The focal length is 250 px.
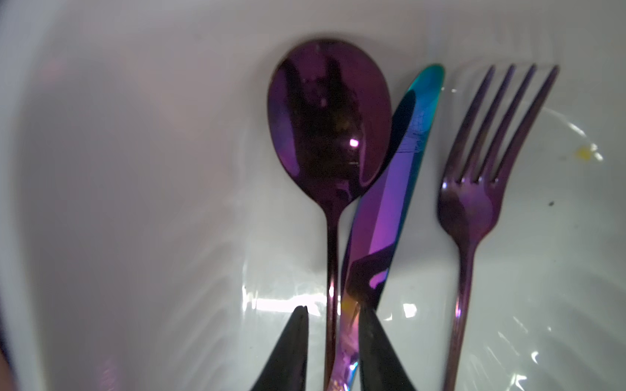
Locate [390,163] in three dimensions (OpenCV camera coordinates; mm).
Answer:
(27, -11, 84)

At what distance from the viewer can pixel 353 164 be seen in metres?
0.078

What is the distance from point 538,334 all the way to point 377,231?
82 millimetres

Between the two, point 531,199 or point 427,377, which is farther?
point 427,377

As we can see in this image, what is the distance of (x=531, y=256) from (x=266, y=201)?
10.6 cm

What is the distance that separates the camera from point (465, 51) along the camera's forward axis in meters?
0.074

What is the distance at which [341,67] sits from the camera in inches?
2.74

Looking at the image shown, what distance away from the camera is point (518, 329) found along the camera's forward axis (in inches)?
4.10

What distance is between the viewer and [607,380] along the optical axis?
81mm

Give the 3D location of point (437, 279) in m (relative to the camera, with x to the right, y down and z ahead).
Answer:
(0.053, 0.033, 0.104)

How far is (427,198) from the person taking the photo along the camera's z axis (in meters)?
0.094

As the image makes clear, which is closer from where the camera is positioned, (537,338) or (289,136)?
(289,136)

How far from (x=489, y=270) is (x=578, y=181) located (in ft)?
0.143

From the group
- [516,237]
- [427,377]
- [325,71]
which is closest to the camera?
[325,71]

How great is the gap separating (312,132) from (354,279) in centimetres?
6.0

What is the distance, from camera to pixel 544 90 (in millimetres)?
73

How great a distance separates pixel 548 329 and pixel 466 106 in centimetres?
9.4

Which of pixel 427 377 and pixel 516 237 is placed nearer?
pixel 516 237

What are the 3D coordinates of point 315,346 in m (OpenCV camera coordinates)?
(0.002, 0.067, 0.124)

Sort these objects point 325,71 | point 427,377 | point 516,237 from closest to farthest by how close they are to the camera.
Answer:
1. point 325,71
2. point 516,237
3. point 427,377

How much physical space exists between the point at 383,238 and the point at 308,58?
6.5cm

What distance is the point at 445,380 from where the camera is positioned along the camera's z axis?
0.119m

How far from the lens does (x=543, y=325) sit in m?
0.100
